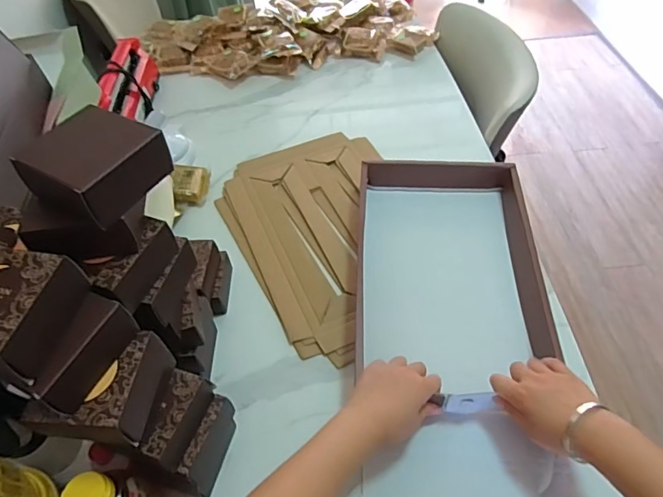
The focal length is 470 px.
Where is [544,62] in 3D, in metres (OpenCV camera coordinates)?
(1.068, -0.937, 2.333)

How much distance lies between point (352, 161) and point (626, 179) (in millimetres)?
1447

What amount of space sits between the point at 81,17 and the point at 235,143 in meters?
0.821

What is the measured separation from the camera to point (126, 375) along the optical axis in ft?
1.354

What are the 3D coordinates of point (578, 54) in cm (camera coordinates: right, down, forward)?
(123.7, -97.2, 232.9)

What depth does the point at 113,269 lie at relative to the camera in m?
0.431

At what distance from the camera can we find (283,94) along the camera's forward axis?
1057 millimetres

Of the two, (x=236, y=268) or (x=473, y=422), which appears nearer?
(x=473, y=422)

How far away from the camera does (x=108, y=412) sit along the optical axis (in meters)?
0.395

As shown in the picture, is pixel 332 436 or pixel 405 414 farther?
pixel 405 414

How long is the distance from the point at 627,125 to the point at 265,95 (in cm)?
164.1

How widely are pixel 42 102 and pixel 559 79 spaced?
7.266ft

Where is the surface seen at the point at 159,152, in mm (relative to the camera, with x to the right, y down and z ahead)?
(-151, -85, 417)

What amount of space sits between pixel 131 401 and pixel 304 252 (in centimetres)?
39.6

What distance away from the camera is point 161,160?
419mm

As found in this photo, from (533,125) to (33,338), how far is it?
207.5 centimetres

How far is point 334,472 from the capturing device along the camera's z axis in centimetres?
42.5

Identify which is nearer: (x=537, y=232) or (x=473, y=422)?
(x=473, y=422)

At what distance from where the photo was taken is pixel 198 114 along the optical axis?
981 mm

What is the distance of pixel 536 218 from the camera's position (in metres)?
1.704

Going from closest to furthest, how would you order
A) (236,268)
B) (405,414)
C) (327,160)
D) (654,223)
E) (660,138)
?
(405,414), (236,268), (327,160), (654,223), (660,138)

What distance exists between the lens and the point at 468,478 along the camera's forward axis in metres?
0.552

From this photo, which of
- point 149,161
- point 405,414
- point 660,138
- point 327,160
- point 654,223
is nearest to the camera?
point 149,161
